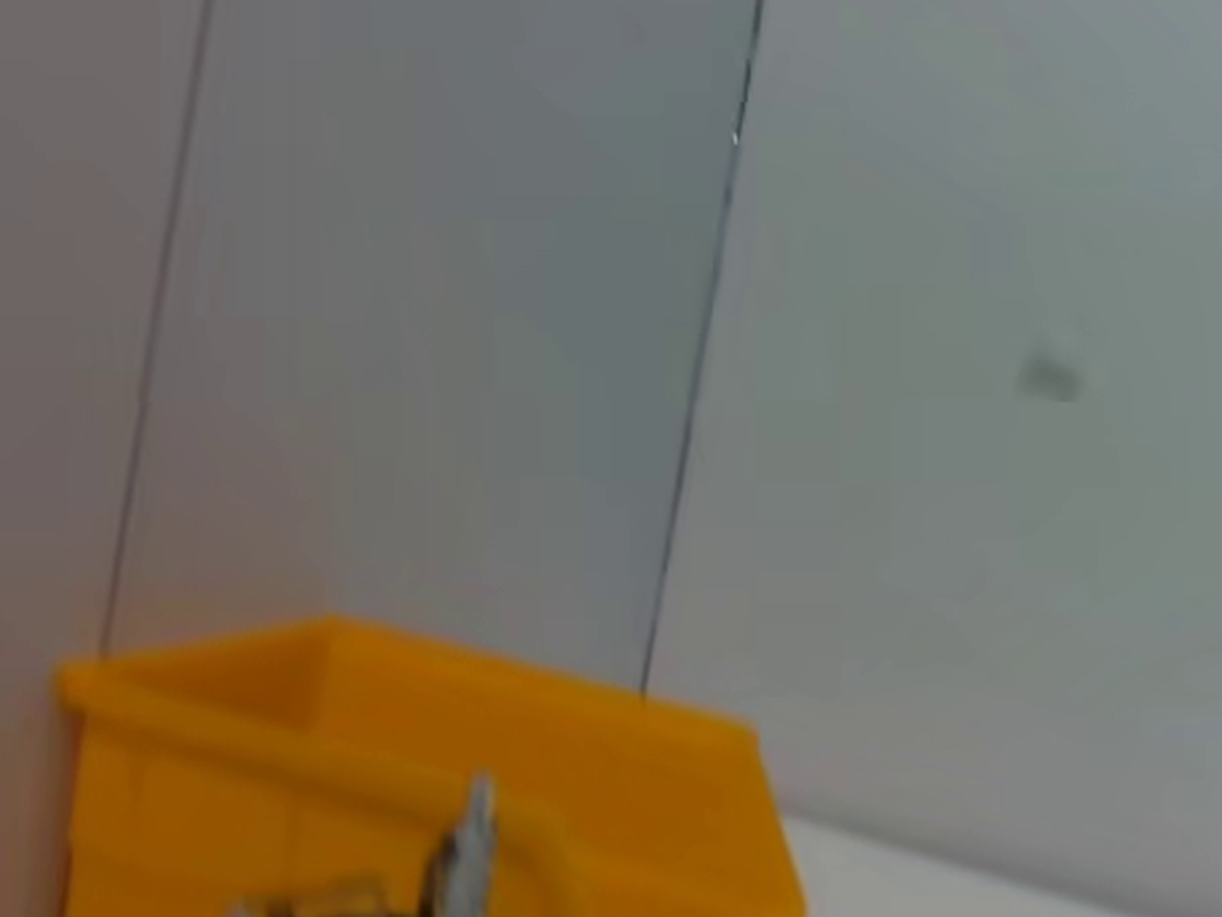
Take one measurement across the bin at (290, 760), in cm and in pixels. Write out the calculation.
Actual size ≈ 22.5 cm
Edges: (73, 811), (775, 811)
Size in pixels = 775 - 73 = 702 px
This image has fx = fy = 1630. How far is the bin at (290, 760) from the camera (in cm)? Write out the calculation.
Depth = focal length * actual size / size in pixels = 1630 * 22.5 / 702 = 52.2 cm
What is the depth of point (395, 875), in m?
0.471
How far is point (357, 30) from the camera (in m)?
0.580
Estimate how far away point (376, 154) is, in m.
0.601
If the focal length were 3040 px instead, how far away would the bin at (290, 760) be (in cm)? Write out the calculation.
Depth = focal length * actual size / size in pixels = 3040 * 22.5 / 702 = 97.4 cm
